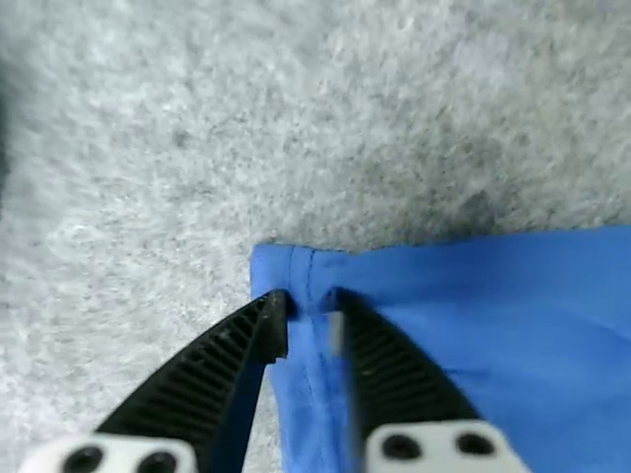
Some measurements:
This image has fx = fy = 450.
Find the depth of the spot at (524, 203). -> Roughly 122 mm.
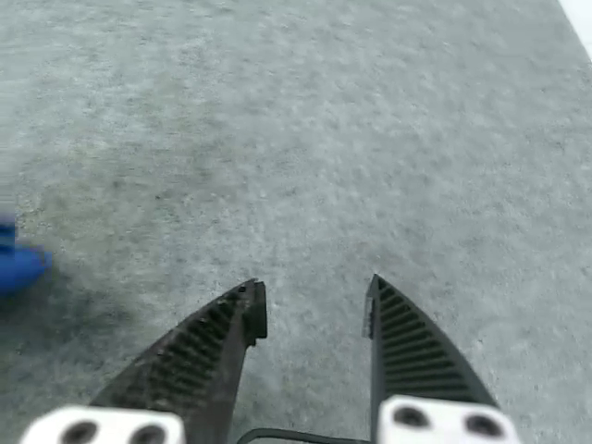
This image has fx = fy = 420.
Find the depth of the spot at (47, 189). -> Roughly 278 mm.
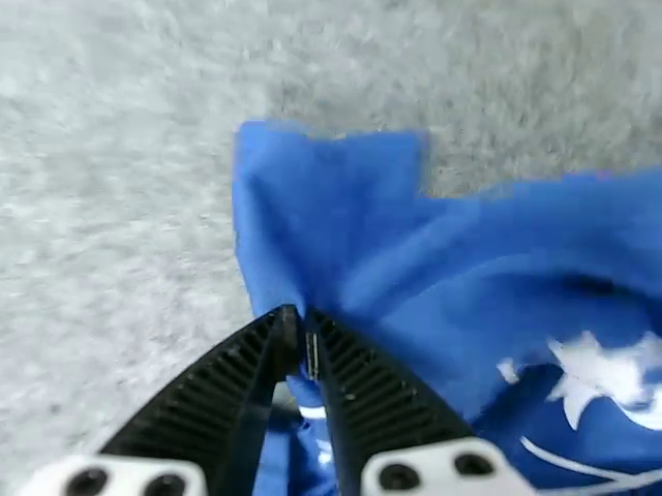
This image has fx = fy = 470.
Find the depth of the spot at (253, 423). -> Roughly 98 mm.
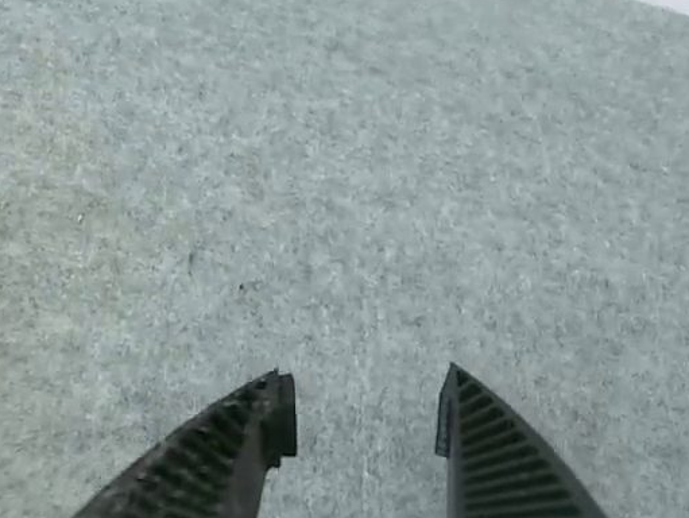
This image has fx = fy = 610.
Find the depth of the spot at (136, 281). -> Roughly 296 mm.
